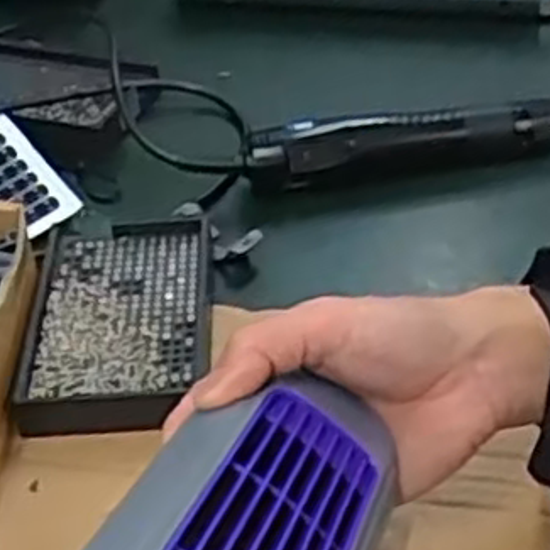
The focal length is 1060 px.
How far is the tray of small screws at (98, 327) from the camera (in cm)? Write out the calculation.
Edge pixels: (114, 225), (114, 432)
Physical span ≈ 10.9 cm
Apparent span = 432 − 225 = 207 px
Distance = focal length × physical span ÷ apparent span = 1060 × 10.9 ÷ 207 = 55.8 cm
